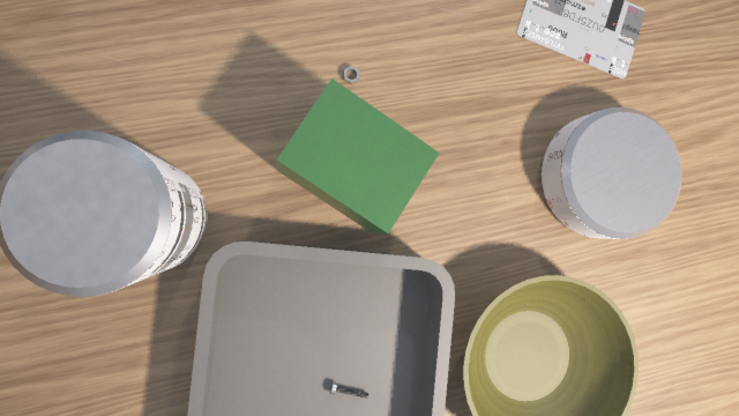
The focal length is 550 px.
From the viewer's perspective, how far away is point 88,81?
13.01 inches

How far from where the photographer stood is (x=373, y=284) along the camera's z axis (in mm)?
352

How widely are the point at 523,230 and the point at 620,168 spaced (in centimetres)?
7.2

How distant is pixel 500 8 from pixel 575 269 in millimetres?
186

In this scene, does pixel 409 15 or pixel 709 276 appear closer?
pixel 409 15

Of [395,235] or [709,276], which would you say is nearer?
[395,235]

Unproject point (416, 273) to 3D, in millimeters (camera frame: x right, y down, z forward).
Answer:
(30, 42, 357)

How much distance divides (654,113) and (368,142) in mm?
227

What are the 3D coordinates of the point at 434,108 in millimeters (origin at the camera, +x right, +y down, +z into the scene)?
(43, -67, 365)

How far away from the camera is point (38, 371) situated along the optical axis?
1.054 feet

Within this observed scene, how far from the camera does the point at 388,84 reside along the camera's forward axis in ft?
1.18

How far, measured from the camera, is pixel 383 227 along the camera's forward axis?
0.30m

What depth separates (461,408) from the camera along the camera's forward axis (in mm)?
362

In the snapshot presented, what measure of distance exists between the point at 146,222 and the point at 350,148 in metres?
0.12

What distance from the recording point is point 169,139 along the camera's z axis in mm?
337

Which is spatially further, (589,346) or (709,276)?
(709,276)

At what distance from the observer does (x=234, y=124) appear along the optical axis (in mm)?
344
